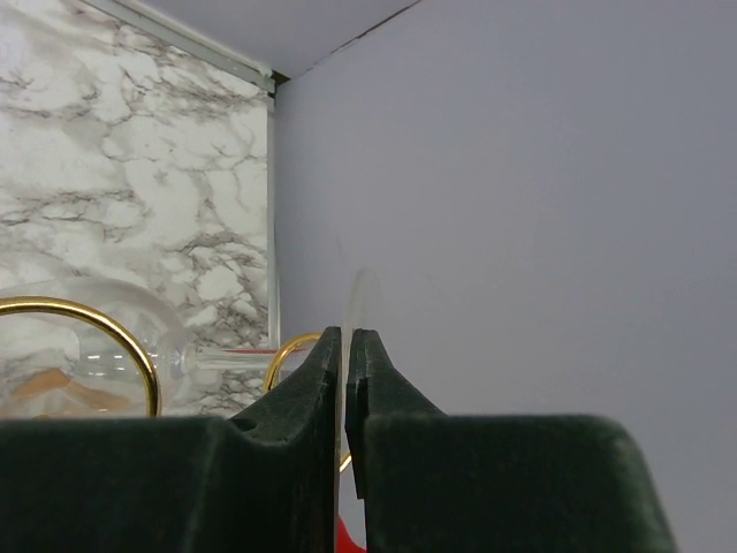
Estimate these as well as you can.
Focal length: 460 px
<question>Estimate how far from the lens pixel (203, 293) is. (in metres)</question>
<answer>Looks like 0.506 metres.</answer>
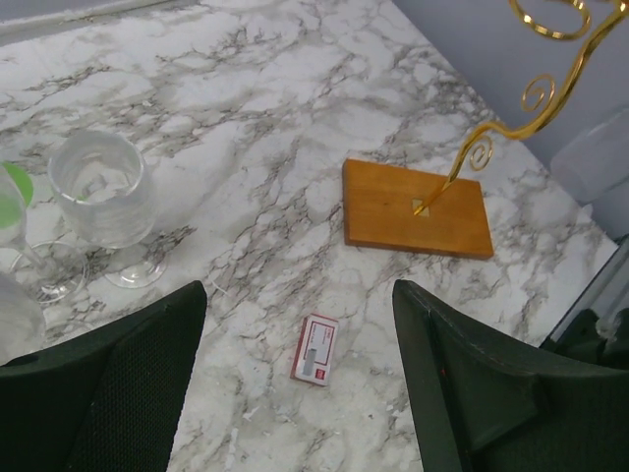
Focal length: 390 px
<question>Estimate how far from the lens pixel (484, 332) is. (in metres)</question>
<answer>Looks like 0.091 metres.</answer>
